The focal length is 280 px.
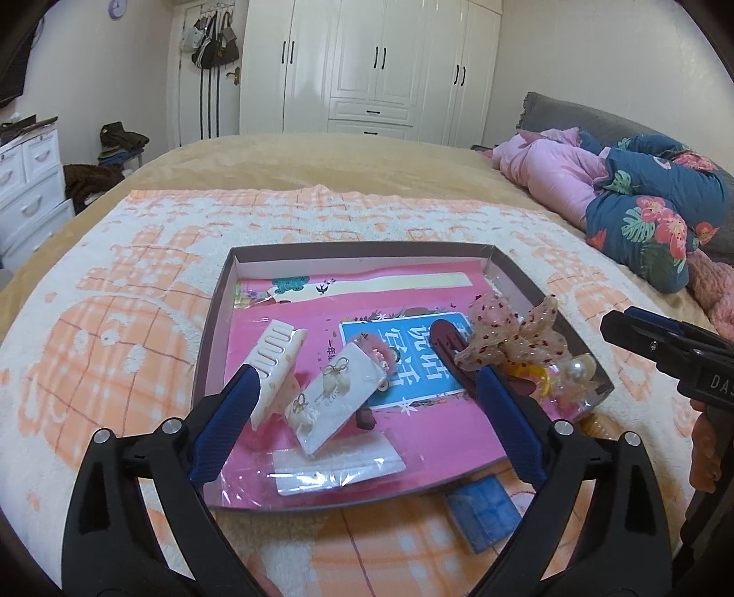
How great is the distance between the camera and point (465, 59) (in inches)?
75.46

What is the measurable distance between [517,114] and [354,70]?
1508 millimetres

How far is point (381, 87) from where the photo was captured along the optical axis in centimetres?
204.7

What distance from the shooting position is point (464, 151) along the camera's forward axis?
1.504m

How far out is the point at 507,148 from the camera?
105.3 cm

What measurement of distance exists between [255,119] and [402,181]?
2124mm

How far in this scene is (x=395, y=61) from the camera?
6.215 ft

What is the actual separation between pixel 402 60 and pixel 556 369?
9.020 feet

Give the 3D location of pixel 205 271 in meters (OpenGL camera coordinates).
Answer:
(-0.176, 0.023, -0.273)

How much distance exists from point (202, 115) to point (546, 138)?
3.107m

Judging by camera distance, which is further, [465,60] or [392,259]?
[465,60]

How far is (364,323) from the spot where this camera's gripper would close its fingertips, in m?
0.112

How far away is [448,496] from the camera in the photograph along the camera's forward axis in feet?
0.400

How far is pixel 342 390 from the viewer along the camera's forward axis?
149 millimetres

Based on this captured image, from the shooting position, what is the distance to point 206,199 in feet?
1.424

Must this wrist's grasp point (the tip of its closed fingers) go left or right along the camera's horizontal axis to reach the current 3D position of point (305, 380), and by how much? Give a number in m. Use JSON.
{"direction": "left", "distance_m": 0.043}

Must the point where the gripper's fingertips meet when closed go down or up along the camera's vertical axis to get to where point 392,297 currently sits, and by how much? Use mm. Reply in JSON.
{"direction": "up", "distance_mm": 30}

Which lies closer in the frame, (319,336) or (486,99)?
(319,336)

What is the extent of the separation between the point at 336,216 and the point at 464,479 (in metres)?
0.375

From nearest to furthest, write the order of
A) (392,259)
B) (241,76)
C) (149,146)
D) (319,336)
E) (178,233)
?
(319,336) < (392,259) < (178,233) < (241,76) < (149,146)

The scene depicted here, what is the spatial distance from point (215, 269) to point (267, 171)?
0.429 m

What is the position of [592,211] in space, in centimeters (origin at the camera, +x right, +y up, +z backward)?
(59.3, 21.1, -54.1)

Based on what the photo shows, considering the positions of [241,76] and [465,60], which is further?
[465,60]

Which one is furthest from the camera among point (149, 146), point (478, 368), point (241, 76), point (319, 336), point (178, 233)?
point (149, 146)

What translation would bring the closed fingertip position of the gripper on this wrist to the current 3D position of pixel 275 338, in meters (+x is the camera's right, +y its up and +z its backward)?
(-0.058, 0.006, -0.041)

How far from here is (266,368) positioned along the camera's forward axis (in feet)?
0.502

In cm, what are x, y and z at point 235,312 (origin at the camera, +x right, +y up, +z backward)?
(-11.7, -1.8, -23.3)
